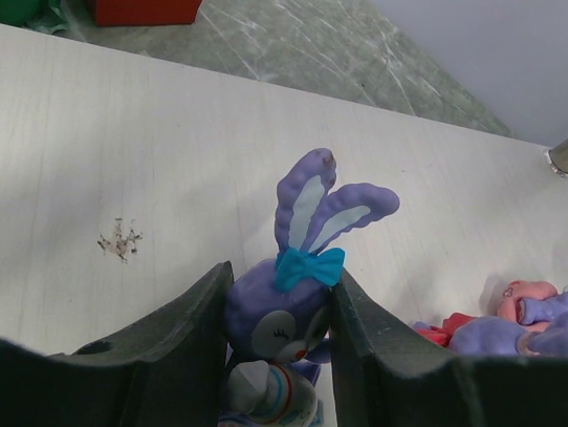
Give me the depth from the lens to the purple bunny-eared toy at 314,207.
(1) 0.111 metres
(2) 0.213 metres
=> 1
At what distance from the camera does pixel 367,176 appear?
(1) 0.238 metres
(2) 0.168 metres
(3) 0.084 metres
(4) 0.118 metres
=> 1
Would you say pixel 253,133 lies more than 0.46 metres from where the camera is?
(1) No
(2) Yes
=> 1
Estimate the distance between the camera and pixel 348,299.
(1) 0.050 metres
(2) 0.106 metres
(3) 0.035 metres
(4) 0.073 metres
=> 2
